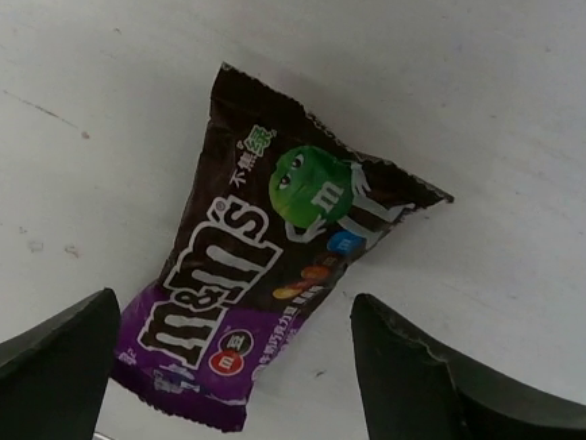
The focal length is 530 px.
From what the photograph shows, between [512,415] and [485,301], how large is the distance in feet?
0.33

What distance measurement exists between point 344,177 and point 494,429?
7.8cm

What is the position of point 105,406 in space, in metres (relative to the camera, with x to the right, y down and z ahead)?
(-0.085, 0.085, 0.230)

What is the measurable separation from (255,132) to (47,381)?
71 mm

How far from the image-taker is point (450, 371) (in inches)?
3.56

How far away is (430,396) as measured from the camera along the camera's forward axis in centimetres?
8.4

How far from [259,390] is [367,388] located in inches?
3.34

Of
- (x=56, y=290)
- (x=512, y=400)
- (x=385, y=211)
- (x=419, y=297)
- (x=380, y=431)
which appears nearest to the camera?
(x=512, y=400)

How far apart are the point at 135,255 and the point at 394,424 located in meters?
0.11

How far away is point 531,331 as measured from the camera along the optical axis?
0.545 ft

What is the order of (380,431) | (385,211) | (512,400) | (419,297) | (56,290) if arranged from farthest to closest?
(56,290) → (419,297) → (385,211) → (380,431) → (512,400)

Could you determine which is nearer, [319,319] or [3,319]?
[319,319]

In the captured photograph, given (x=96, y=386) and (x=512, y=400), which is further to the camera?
(x=96, y=386)

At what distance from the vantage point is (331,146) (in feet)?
0.42

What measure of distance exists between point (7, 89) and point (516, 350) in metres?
0.18

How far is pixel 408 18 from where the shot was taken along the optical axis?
126mm

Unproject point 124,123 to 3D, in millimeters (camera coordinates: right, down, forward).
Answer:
(-49, -28, 152)

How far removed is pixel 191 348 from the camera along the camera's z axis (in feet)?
0.56

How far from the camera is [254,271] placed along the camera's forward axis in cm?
14.7

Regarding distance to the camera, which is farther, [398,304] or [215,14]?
[398,304]

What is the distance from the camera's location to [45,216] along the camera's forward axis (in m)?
0.18

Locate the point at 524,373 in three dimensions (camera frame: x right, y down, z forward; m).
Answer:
(0.076, 0.050, 0.175)

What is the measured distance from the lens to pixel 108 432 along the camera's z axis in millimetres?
241
